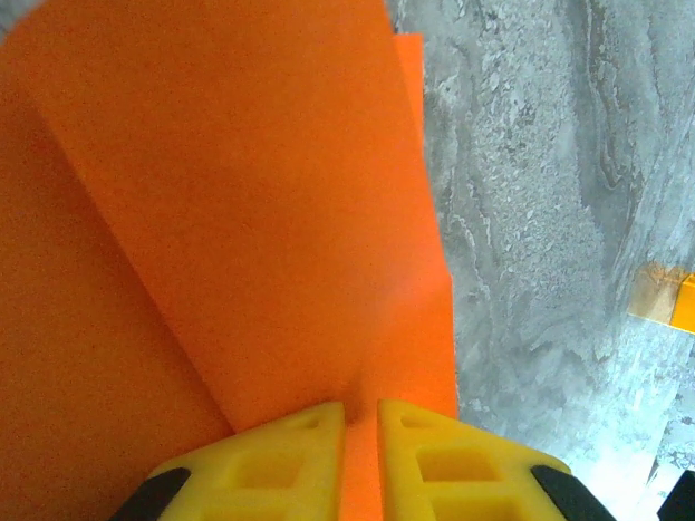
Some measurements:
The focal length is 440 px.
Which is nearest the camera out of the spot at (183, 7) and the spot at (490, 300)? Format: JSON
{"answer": "spot at (183, 7)"}
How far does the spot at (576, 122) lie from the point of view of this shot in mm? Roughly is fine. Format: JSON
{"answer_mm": 138}
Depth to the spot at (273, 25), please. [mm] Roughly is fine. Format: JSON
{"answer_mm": 60}
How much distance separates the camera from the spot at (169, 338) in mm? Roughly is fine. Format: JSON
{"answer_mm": 62}
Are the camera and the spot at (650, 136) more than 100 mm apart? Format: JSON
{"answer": true}
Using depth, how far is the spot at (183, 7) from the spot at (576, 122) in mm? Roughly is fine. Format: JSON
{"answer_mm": 127}
